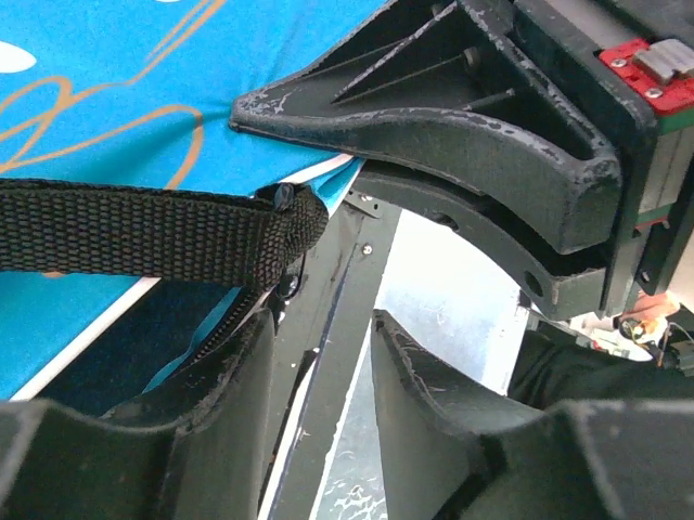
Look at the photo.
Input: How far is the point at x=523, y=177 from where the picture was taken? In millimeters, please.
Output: 98
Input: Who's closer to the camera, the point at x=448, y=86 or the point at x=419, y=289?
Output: point at x=448, y=86
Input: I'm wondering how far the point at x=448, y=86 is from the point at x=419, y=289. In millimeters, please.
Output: 423
